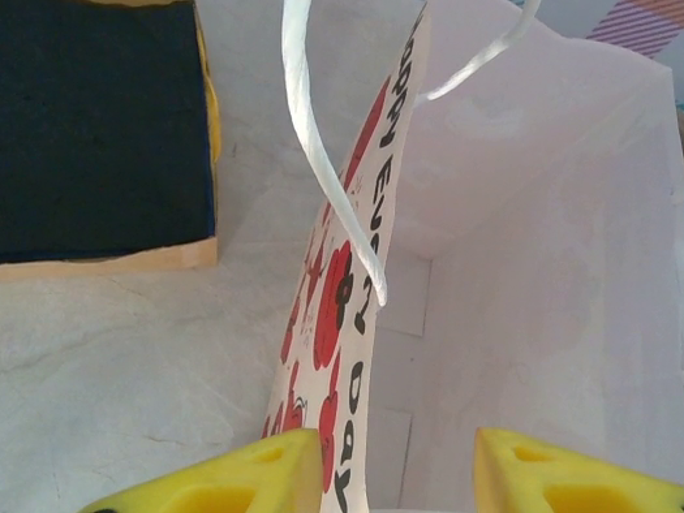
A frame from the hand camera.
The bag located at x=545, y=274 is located 202 mm from the end effector's fingertips.
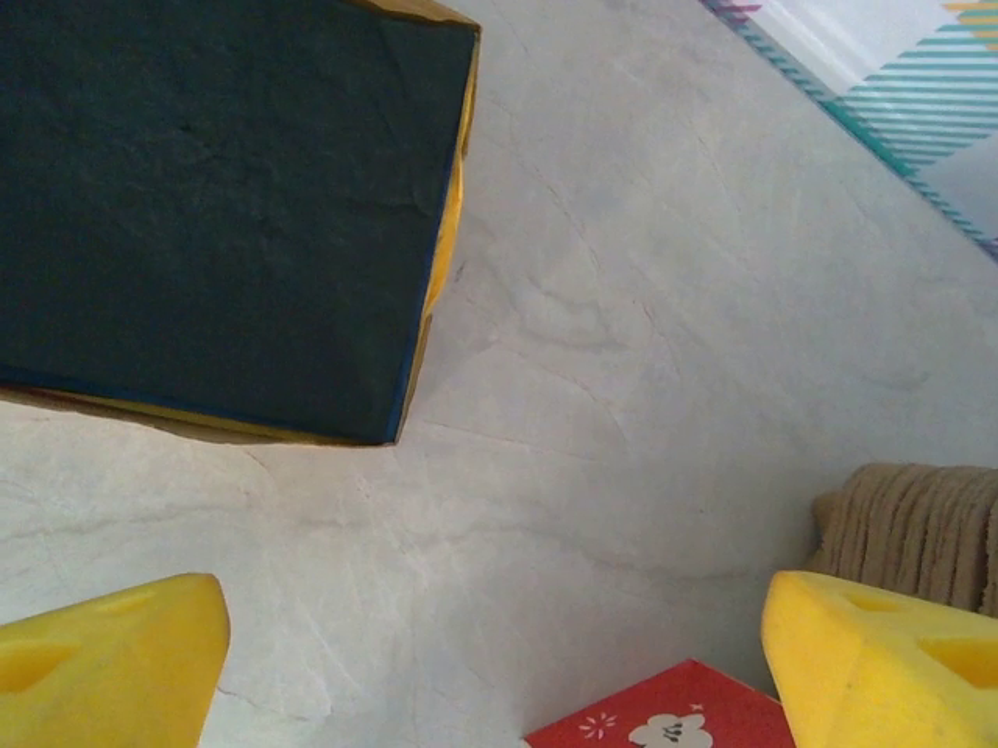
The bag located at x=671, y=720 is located 250 mm from the end effector's fingertips.
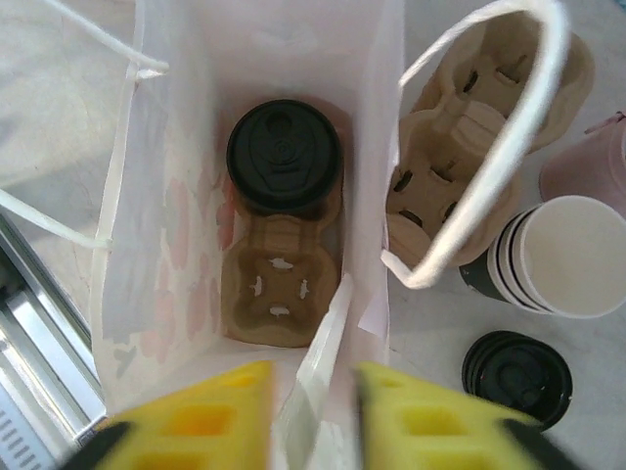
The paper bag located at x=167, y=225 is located 150 mm from the end effector's fingertips.
